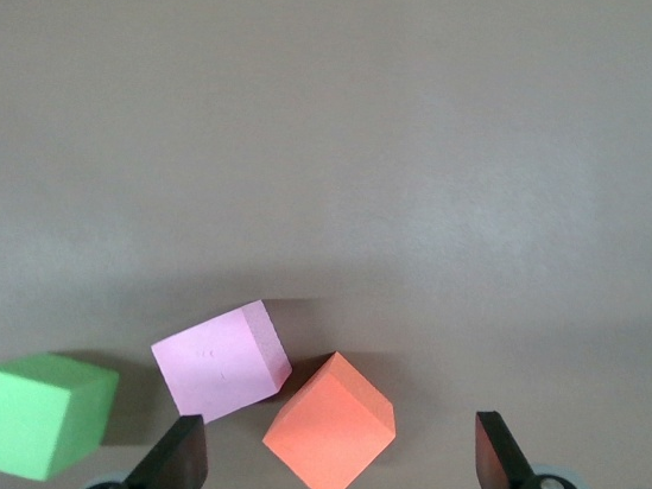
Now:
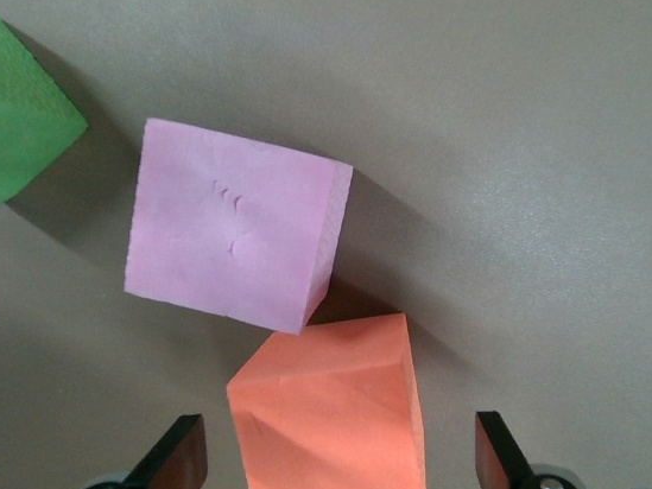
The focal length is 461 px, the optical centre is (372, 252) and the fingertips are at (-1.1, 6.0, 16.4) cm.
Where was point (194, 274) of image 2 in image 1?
[213, 399]
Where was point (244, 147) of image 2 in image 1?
[198, 330]
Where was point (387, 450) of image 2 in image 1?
[353, 416]
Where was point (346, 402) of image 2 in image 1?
[320, 407]
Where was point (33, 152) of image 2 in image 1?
[101, 405]
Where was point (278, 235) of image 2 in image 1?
[239, 354]
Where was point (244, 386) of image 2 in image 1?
[269, 434]
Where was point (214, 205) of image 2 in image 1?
[203, 362]
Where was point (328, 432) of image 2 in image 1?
[321, 427]
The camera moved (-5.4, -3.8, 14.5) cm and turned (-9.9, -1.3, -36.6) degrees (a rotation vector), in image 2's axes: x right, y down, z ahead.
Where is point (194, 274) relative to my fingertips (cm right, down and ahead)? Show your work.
Match in image 1: (213, 399)
Lens distortion: small
Corrected for the turn = (213, 399) rotated by (9.9, 1.3, 36.6) degrees = (196, 204)
Shift in y = 204 - 274 = -70 px
Pixels from centre = 204 - 252 = -48 px
Depth = (focal length · move down - pixels from centre · move ahead) / shift = (461 · (-3.8) - (-48) · 14.5) / (-70) = (-1751.8 - (-696)) / (-70) = -1055.8 / (-70) = 15.1 cm
Right of the camera = (x - centre x) · depth / focal length = (194 - 372) · 15.1 / 461 = -5.8 cm
Down from the camera = (y - centre y) · depth / focal length = (274 - 252) · 15.1 / 461 = 0.7 cm
Offset = (right, down, depth) - fingertips = (-5.8, 0.7, 15.1) - (-1.1, 6.0, 16.4) = (-4.7, -5.3, -1.3) cm
Would the fingertips close on that exact spot? no
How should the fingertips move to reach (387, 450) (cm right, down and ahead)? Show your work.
Match in image 1: (353, 416)
Lens distortion: small
Corrected for the turn = (353, 416) rotated by (9.9, 1.3, 36.6) degrees = (297, 297)
Shift in y = 297 - 450 = -153 px
Pixels from centre = 297 - 252 = 45 px
Depth = (focal length · move down - pixels from centre · move ahead) / shift = (461 · (-3.8) - 45 · 14.5) / (-153) = (-1751.8 - 652.5) / (-153) = -2404.3 / (-153) = 15.7 cm
Right of the camera = (x - centre x) · depth / focal length = (387 - 372) · 15.7 / 461 = 0.5 cm
Down from the camera = (y - centre y) · depth / focal length = (450 - 252) · 15.7 / 461 = 6.7 cm
Offset = (right, down, depth) - fingertips = (0.5, 6.7, 15.7) - (-1.1, 6.0, 16.4) = (1.6, 0.7, -0.7) cm
Would the fingertips close on that exact spot? yes
